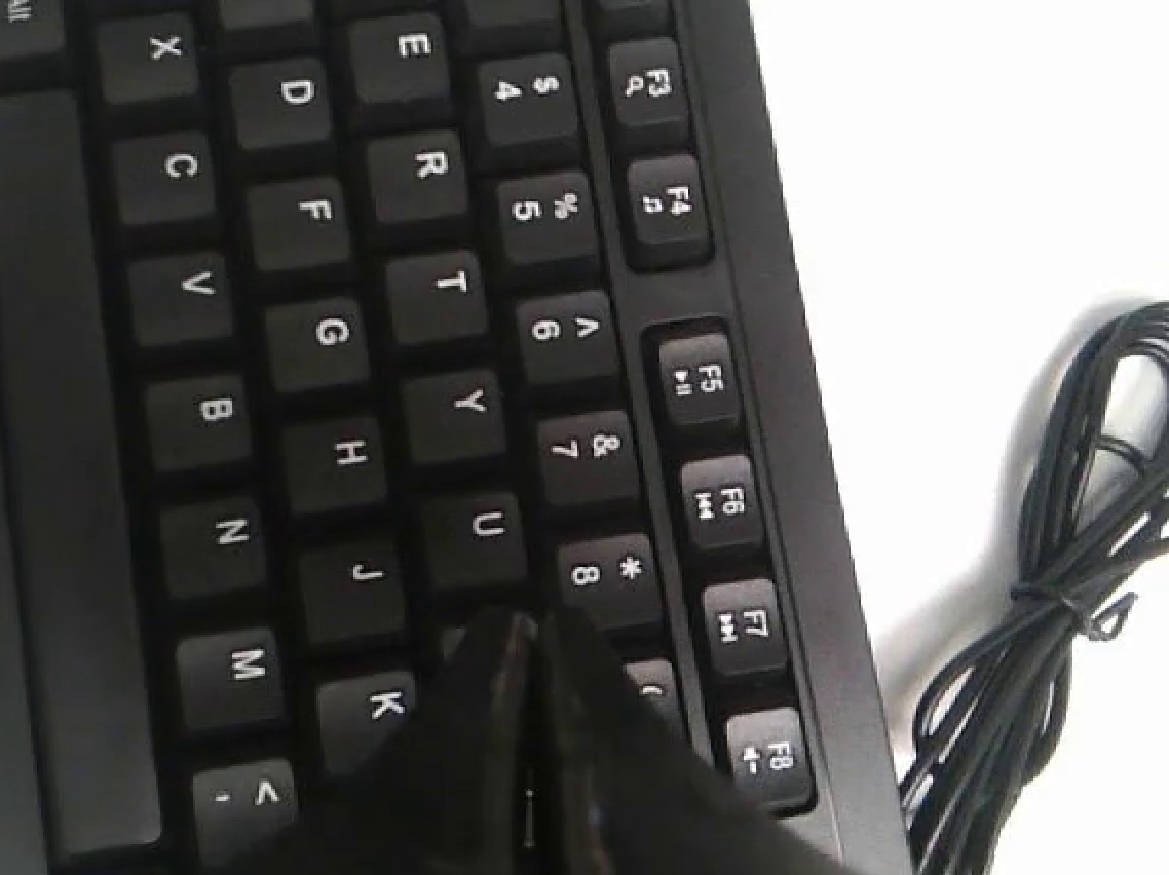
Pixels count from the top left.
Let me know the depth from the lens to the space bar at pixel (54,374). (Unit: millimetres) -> 151
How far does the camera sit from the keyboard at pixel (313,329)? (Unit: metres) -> 0.153
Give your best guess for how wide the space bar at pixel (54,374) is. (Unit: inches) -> 0.6
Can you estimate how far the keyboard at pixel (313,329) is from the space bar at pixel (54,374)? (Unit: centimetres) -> 3.8
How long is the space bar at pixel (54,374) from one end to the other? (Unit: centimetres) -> 11.2
